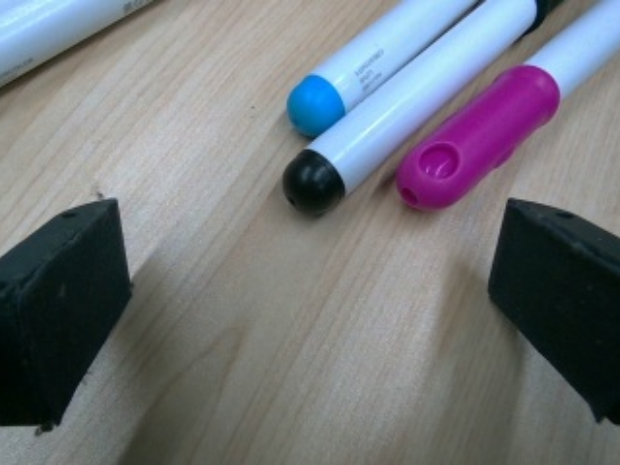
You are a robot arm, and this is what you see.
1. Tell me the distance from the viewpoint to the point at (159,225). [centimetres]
10.2 centimetres
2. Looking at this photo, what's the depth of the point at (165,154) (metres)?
0.110 metres
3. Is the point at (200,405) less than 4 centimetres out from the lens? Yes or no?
no
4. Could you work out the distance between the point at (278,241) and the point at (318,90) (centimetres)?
3.9 centimetres
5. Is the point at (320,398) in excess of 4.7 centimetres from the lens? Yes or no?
yes
